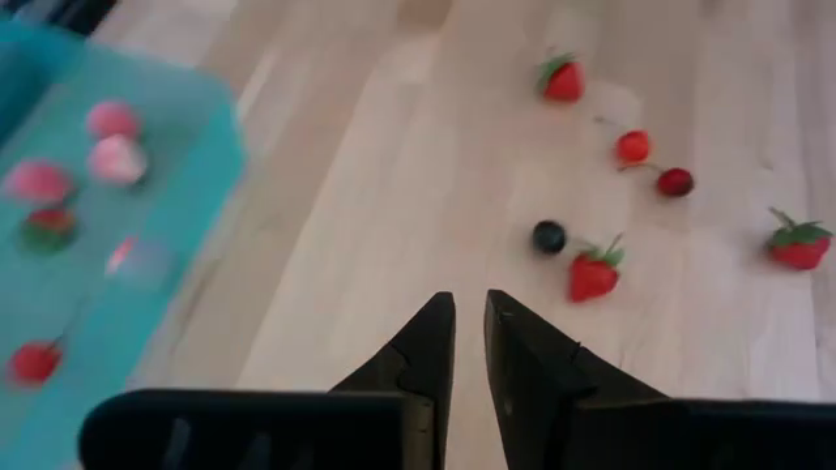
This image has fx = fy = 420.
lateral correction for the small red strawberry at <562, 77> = right
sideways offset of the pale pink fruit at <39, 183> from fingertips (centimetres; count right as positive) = -27.4
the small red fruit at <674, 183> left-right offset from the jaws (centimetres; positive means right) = +18.7
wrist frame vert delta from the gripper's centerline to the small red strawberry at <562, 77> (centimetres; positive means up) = +6.3
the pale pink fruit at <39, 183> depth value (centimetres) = 28.9
